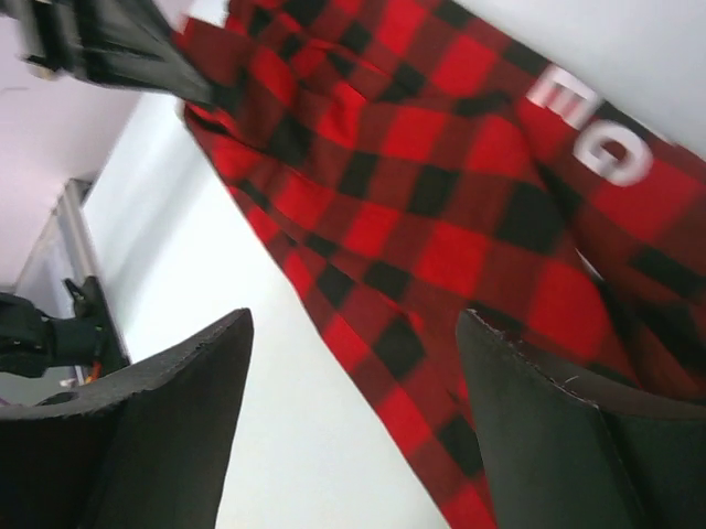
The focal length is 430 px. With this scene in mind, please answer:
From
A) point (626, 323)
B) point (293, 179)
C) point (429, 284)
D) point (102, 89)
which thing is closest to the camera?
point (626, 323)

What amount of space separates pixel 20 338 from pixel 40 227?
36.5 cm

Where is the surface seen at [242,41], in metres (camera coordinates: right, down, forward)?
(-0.084, -0.161, 0.318)

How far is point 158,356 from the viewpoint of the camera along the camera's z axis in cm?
10.0

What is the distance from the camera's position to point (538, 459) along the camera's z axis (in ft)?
0.274

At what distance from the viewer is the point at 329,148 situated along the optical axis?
0.380m

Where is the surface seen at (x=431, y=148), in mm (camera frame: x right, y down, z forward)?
(55, -82, 315)

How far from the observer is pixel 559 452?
0.245ft

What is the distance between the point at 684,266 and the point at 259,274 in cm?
33.8

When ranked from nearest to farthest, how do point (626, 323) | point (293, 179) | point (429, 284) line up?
point (626, 323), point (429, 284), point (293, 179)

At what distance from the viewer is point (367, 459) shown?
33.4cm

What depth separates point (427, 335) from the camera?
0.294m

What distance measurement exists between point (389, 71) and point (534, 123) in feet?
0.454

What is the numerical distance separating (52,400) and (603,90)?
311 mm

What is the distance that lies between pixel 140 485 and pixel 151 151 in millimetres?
593

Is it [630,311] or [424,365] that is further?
[424,365]

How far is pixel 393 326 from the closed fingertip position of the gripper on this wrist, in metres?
0.170

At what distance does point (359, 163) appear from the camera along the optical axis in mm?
356

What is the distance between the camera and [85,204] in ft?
2.252

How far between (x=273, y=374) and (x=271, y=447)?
0.221ft

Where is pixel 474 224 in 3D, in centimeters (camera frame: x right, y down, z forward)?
(7.7, -2.3, 28.0)

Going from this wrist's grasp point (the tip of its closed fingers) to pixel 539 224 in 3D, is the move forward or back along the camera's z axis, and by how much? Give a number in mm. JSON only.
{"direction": "forward", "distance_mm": 105}

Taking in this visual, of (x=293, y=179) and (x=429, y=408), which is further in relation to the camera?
(x=293, y=179)

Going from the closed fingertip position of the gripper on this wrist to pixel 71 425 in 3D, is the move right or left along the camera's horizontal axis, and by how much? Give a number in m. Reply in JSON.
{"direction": "left", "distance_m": 0.036}

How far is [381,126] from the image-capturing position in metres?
0.348

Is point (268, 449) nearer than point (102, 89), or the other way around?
point (268, 449)

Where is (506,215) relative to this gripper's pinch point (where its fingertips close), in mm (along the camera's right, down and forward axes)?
(95, -45, 118)
